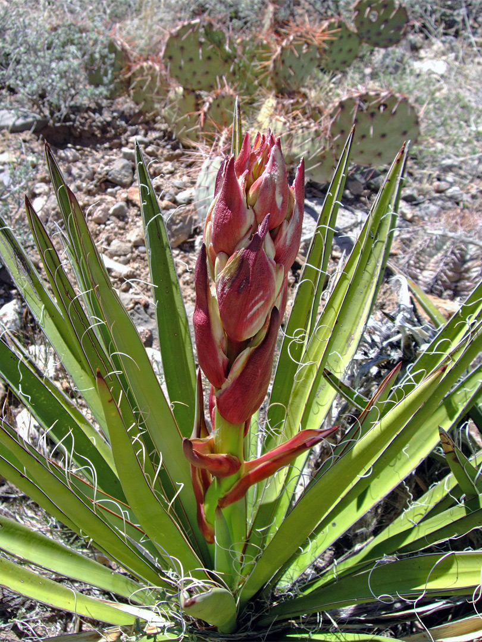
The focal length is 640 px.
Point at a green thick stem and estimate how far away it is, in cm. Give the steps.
Pixel: (232, 512)
Edges: (216, 409), (231, 587)
Size in pixels = sqrt((231 - 216)**2 + (587 - 409)**2) = 179 px
True size ~ 16.8 cm
Distance = focal length * true size / size in pixels = 640 * 16.8 / 179 = 60.1 cm
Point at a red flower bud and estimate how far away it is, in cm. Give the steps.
Pixel: (208, 327)
Edges: (203, 243), (217, 387)
Size in pixels = sqrt((217 - 203)**2 + (387 - 243)**2) = 145 px
True size ~ 11.4 cm
Distance = focal length * true size / size in pixels = 640 * 11.4 / 145 = 50.3 cm
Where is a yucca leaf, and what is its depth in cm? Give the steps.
Pixel: (331, 350)
Edges: (254, 555), (401, 151)
Size in pixels = sqrt((401 - 254)**2 + (555 - 151)**2) = 430 px
True size ~ 47.1 cm
Distance = focal length * true size / size in pixels = 640 * 47.1 / 430 = 70.1 cm
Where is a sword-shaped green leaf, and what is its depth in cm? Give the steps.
Pixel: (169, 305)
Edges: (138, 146), (190, 434)
Size in pixels = sqrt((190 - 138)**2 + (434 - 146)**2) = 293 px
True size ~ 32.1 cm
Distance = focal length * true size / size in pixels = 640 * 32.1 / 293 = 70.1 cm
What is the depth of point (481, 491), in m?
0.660
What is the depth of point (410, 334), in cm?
86.0
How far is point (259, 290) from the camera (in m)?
0.480
